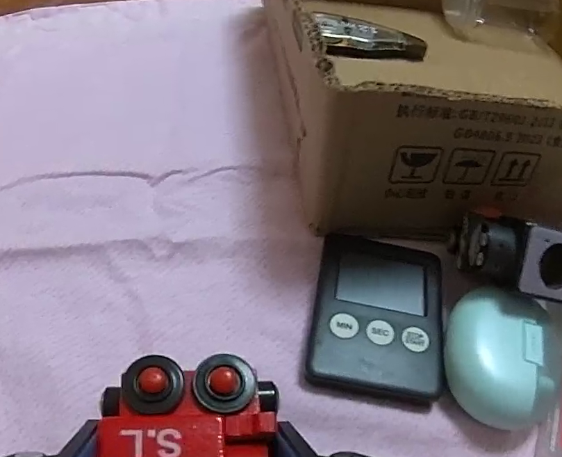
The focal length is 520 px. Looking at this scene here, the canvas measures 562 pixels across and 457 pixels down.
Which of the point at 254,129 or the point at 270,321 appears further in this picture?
the point at 254,129

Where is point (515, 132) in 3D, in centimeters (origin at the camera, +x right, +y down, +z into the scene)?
(9.4, -4.1, 19.0)

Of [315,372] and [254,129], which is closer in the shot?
[315,372]

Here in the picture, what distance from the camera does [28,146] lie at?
0.256 metres

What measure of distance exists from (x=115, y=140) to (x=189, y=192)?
5.8 cm

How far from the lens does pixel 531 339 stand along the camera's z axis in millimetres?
177

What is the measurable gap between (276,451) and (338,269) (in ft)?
0.300

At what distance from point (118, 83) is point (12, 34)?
138mm

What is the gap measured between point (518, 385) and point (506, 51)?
0.295 m

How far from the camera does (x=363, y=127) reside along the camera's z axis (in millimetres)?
184

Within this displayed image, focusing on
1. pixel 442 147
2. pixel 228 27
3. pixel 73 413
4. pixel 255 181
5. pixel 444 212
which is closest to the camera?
pixel 73 413

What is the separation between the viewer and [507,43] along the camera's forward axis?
375 mm

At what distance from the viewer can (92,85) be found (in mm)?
298

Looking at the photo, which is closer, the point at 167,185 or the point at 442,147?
the point at 442,147

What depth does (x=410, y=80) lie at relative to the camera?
0.307 metres

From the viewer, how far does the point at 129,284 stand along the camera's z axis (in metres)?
0.201

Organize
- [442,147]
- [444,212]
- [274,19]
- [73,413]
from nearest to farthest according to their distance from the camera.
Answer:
[73,413] → [442,147] → [444,212] → [274,19]

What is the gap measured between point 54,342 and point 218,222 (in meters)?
0.087

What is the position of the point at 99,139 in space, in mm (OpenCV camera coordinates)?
(-94, -49, 262)

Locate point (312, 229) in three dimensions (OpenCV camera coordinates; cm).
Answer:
(1.4, 0.0, 22.4)

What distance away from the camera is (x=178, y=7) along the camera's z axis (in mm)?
378

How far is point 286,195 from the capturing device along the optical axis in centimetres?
24.2
